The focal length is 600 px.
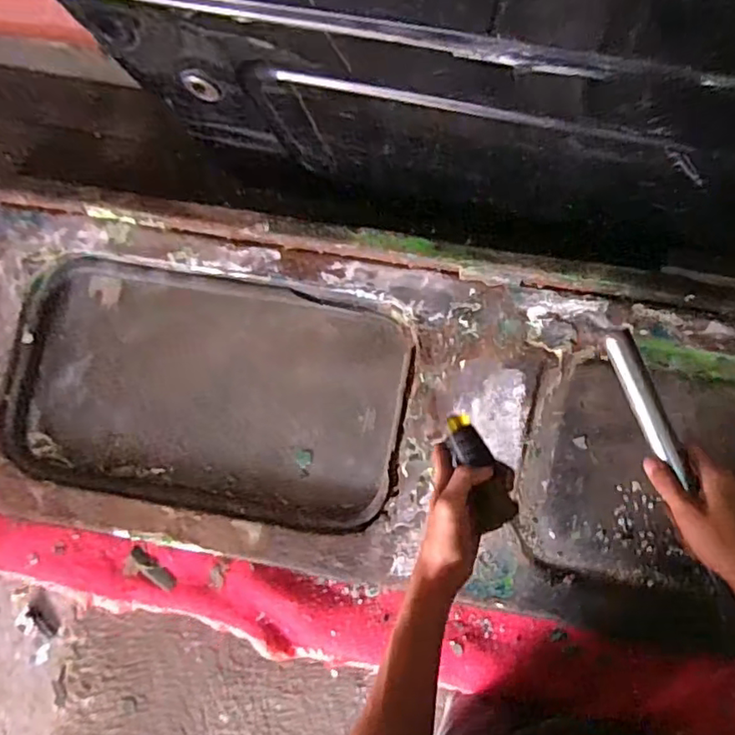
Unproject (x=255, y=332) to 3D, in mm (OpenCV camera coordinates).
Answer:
(-122, -36, 760)

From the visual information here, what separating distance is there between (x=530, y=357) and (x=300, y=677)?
1042mm

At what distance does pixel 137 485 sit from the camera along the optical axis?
2.405 feet

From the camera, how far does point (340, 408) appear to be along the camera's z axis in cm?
71.2

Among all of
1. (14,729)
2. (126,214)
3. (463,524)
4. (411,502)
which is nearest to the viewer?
(463,524)

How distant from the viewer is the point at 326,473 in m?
0.69

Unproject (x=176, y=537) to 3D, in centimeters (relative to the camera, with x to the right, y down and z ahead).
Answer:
(-20.4, 19.2, 70.9)

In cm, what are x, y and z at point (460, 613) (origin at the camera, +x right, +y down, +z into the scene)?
(10.7, 28.3, 65.8)

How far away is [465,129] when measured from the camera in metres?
0.62

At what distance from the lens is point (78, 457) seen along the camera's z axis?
0.76 m

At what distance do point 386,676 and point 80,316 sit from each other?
1.840ft

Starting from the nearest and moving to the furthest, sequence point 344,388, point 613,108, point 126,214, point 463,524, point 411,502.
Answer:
point 463,524 < point 613,108 < point 411,502 < point 344,388 < point 126,214

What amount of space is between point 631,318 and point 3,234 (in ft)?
2.37

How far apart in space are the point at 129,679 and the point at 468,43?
4.895 ft

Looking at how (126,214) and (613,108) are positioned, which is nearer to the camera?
(613,108)

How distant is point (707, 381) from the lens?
0.60 meters

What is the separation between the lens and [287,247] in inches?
28.98

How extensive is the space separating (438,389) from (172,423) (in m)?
0.31

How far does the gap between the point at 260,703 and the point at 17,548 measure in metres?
0.75

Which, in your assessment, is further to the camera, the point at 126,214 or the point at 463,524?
the point at 126,214

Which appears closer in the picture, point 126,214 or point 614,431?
point 614,431

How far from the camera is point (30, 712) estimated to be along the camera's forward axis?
1.59 meters

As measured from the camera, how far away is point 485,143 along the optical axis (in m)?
0.62
